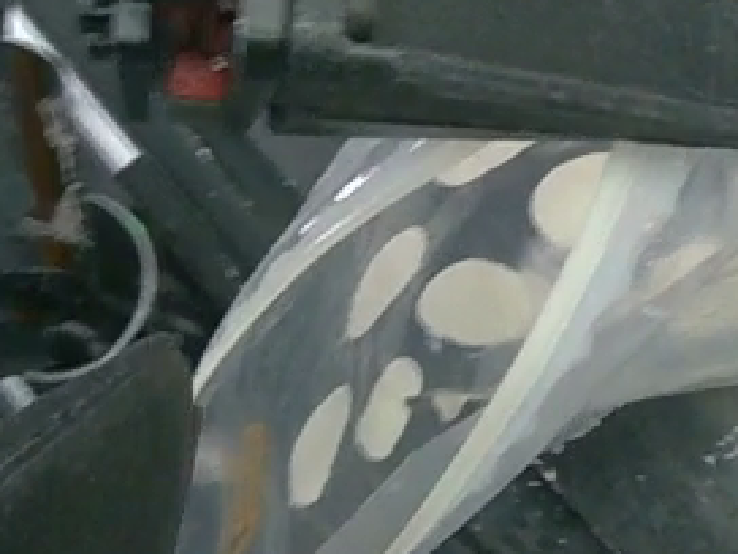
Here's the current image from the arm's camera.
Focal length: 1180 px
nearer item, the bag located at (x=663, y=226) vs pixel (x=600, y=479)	the bag located at (x=663, y=226)
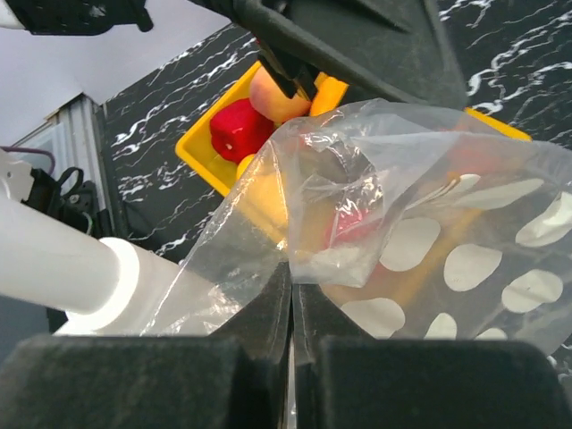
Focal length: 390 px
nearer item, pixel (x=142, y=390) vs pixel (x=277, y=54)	pixel (x=142, y=390)
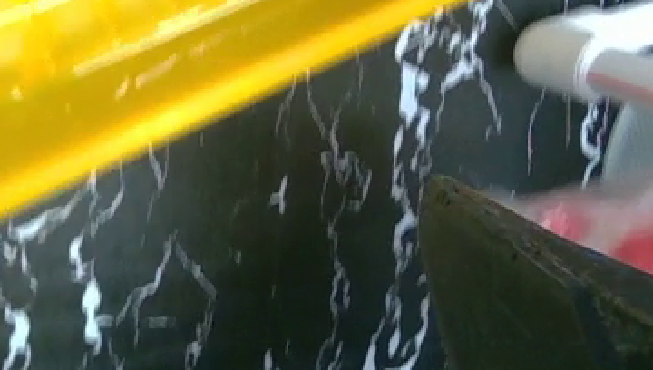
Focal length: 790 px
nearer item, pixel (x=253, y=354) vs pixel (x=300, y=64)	pixel (x=300, y=64)
